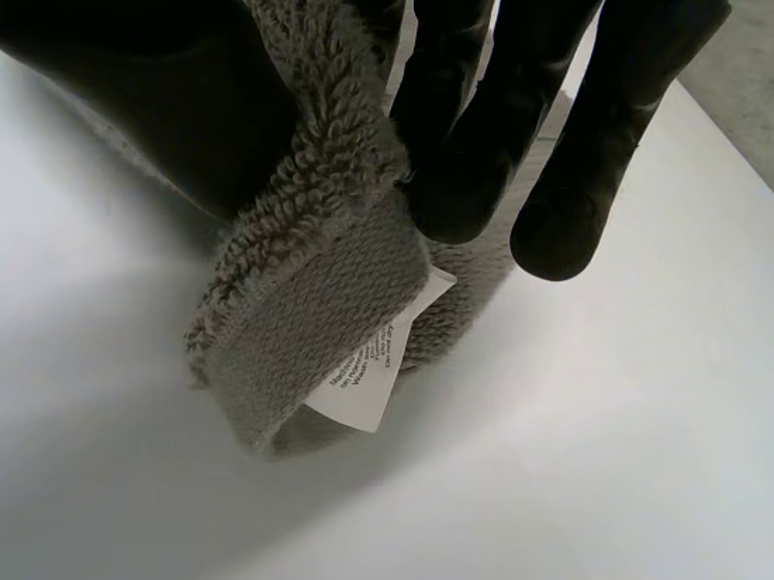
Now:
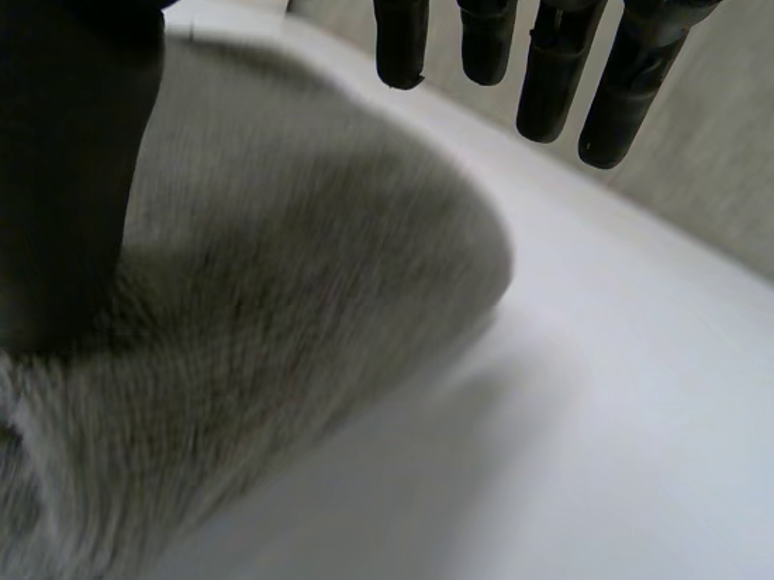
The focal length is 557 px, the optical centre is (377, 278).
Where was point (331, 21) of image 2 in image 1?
out of view
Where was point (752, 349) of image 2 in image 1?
[658, 134]
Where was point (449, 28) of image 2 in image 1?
out of view
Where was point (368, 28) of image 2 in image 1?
out of view
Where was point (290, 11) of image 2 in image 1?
out of view
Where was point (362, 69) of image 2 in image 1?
out of view
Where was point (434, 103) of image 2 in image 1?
out of view
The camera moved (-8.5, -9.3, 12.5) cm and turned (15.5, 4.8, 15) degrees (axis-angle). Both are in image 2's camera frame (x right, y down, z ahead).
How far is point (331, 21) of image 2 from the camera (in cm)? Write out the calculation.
Same point in image 1: out of view, so can't triangulate
Depth by eye ≈ 81.2 cm
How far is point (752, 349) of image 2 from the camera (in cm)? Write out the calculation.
Same point in image 1: (658, 134)
Lens distortion: small
Without the rotation = (658, 134) rotated by (-15.5, -4.8, -15) degrees = (567, 232)
Disparity in x = 567 - 752 = -185 px
Pixels from centre = 567 - 377 = 190 px
Depth = (focal length · move right - pixels from centre · move ahead) / disparity = (557 · (-8.5) - 190 · 12.5) / (-185) = (-4734.5 - 2375) / (-185) = -7109.5 / (-185) = 38.4 cm
